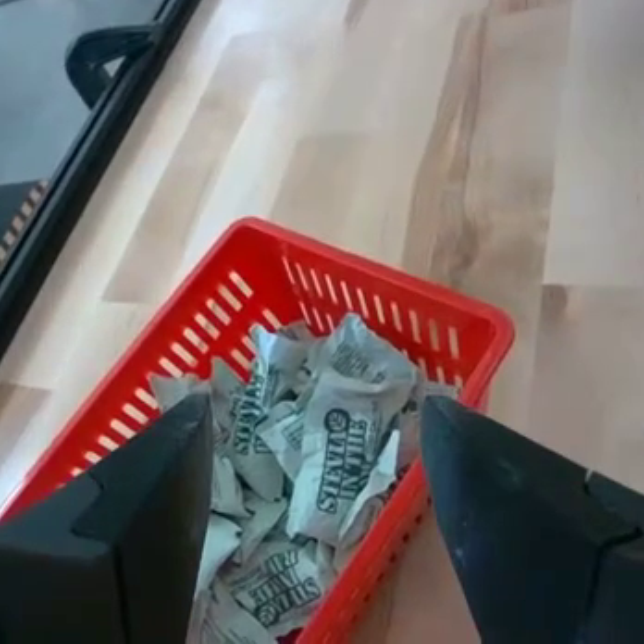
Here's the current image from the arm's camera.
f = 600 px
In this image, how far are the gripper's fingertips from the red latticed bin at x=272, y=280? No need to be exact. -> 13 centimetres.
